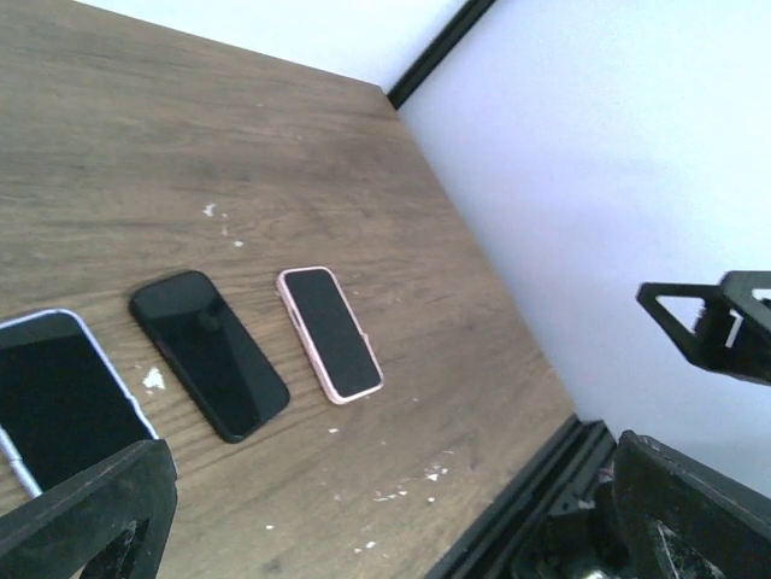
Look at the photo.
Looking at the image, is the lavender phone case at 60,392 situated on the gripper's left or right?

left

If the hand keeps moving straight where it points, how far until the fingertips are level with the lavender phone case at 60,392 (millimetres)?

It's 184mm.

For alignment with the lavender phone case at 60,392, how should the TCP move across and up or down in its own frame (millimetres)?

Go 221mm to the left and 120mm down.

